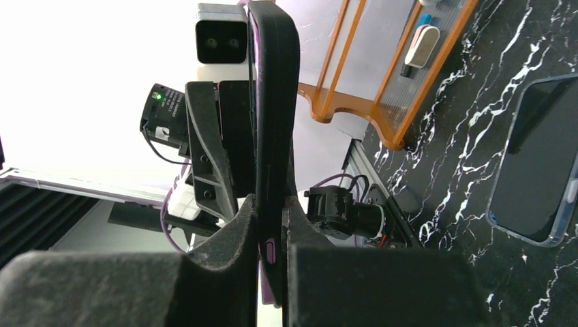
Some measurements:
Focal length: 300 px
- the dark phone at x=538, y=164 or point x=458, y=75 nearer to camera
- That would be the dark phone at x=538, y=164.
